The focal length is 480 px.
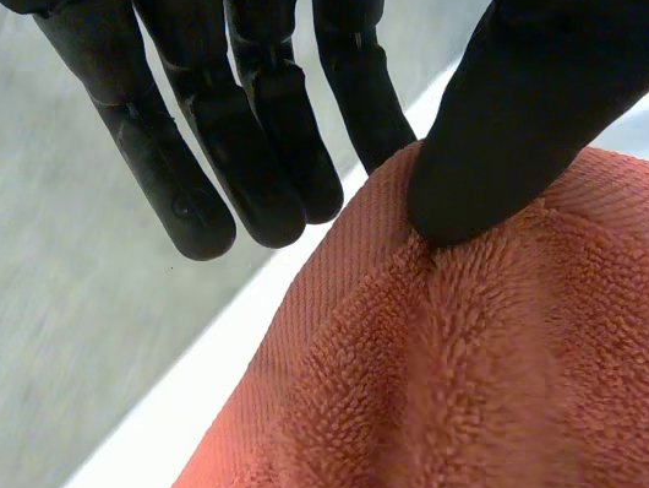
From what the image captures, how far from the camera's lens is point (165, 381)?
1.905ft

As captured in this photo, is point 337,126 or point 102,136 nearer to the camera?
point 102,136

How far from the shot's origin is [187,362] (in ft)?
1.916

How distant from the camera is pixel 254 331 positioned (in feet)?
1.757

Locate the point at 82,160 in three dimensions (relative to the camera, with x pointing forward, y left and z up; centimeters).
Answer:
(56.9, 28.5, 9.9)

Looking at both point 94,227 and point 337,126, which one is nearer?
point 94,227

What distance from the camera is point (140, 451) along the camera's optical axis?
48.0 centimetres

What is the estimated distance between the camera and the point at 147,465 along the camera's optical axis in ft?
1.477

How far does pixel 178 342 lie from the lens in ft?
2.018

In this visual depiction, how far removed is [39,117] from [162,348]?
30.6 centimetres

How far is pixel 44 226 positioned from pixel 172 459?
0.989 ft

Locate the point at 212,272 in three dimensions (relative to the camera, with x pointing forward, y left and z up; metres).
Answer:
(0.646, 0.150, -0.039)

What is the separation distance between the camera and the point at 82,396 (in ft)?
1.814

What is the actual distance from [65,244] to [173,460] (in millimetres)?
283

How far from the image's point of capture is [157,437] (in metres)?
0.483

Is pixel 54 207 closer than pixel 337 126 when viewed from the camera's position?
Yes

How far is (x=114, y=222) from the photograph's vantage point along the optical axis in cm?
58.4

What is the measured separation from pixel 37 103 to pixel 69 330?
260 mm

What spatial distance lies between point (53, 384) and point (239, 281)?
0.822 ft

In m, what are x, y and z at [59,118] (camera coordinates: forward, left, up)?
(0.558, 0.307, 0.145)

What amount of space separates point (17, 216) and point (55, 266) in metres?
0.067
